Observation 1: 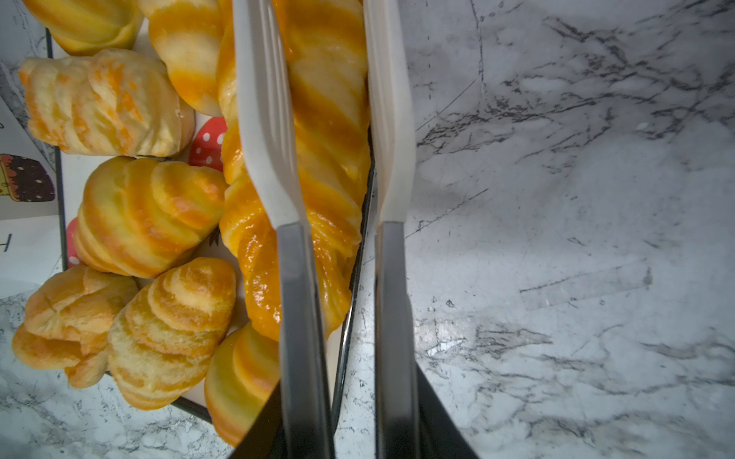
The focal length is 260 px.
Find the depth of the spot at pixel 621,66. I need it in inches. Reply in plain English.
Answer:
The spot at pixel 621,66 sits 4.7 inches from the camera.
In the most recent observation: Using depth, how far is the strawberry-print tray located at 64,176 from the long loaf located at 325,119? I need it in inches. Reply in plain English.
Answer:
From the strawberry-print tray located at 64,176 to the long loaf located at 325,119 it is 10.1 inches.
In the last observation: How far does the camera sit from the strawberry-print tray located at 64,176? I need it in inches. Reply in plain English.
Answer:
The distance between the lens and the strawberry-print tray located at 64,176 is 8.5 inches.
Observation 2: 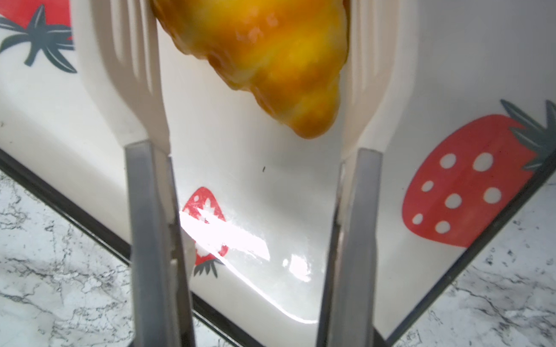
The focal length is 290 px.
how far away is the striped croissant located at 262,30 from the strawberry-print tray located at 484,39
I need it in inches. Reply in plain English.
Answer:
From the strawberry-print tray located at 484,39 to the striped croissant located at 262,30 it is 4.5 inches.
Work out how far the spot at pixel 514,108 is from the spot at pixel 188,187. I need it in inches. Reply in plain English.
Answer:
The real-world distance between the spot at pixel 514,108 and the spot at pixel 188,187 is approximately 6.5 inches.
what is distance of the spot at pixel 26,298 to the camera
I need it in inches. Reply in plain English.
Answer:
As far as I can tell, the spot at pixel 26,298 is 6.7 inches from the camera.
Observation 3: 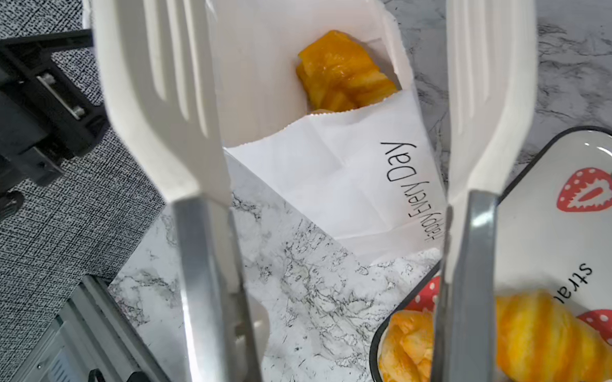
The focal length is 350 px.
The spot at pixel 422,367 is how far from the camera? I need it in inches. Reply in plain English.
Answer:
Along the camera's viewing axis, the spot at pixel 422,367 is 12.3 inches out.
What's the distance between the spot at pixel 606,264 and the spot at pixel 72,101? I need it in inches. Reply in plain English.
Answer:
The Euclidean distance from the spot at pixel 606,264 to the spot at pixel 72,101 measures 17.8 inches.
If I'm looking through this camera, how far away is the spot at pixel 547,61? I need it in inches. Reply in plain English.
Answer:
Along the camera's viewing axis, the spot at pixel 547,61 is 16.0 inches out.
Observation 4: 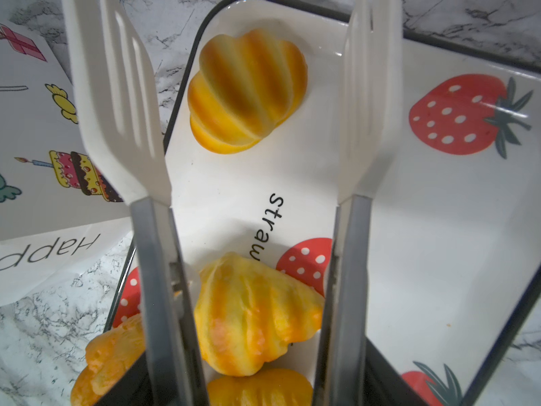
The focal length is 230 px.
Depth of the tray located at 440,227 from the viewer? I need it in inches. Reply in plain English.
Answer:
The tray located at 440,227 lies at roughly 6.1 inches from the camera.
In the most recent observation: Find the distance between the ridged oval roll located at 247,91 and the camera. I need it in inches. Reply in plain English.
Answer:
The ridged oval roll located at 247,91 has a depth from the camera of 5.3 inches.
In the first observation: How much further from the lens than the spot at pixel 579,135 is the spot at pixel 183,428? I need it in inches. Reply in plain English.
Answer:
The spot at pixel 183,428 sits deeper in the scene than the spot at pixel 579,135, by 4.4 inches.
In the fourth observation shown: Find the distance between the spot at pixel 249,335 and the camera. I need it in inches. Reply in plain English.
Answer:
The spot at pixel 249,335 sits 5.8 inches from the camera.
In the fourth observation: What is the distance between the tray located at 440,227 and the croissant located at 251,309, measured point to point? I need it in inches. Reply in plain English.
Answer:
The direct distance between the tray located at 440,227 and the croissant located at 251,309 works out to 5.4 inches.
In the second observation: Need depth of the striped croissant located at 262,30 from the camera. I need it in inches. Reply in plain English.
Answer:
The image puts the striped croissant located at 262,30 at a depth of 3.2 inches.
